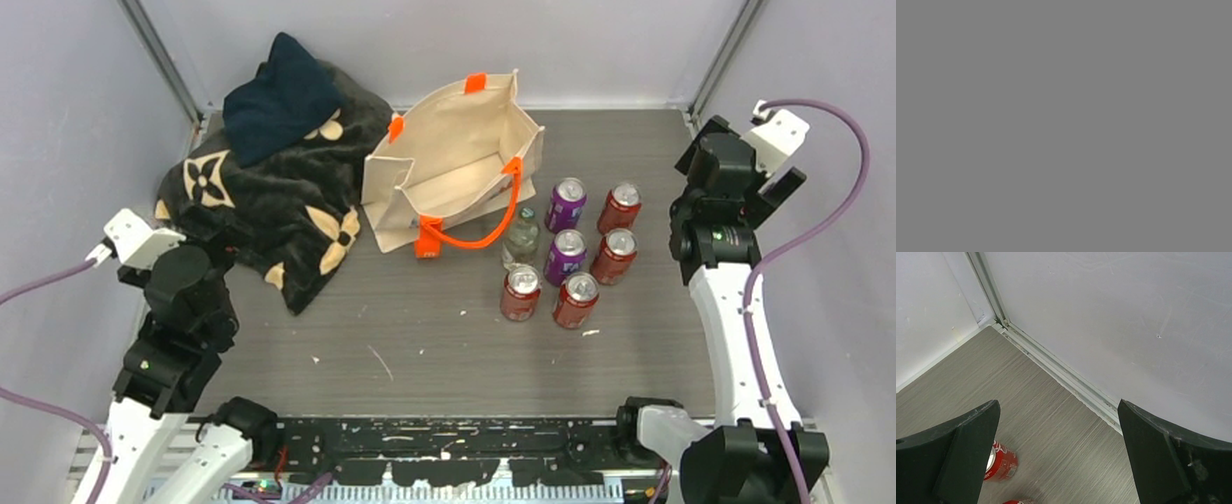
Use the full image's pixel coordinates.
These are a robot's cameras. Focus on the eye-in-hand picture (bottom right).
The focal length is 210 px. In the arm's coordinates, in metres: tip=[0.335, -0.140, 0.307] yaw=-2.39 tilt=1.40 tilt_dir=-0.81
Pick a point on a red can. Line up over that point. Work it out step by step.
Red can: pixel (1001, 462)
Where the gripper would land: (1073, 464)
Gap right in the image ≈ -0.109 m
Gap up in the image ≈ -0.008 m
Image right, in the arm's axes = (cos(yaw), sin(yaw)) = (cos(-2.39), sin(-2.39)) = (-0.731, -0.683)
Image up, in the arm's axes = (-sin(yaw), cos(yaw)) = (0.683, -0.731)
Move = gap right × image right + gap up × image up = -0.109 × (-0.731, -0.683) + (-0.008) × (0.683, -0.731) = (0.074, 0.080) m
Goal = tip + move = (0.335, -0.140) + (0.074, 0.080) = (0.409, -0.060) m
Length of the move = √(0.074² + 0.080²) = 0.109 m
Lined up before the move (within 0.02 m)? 0.109 ≥ 0.02, so no
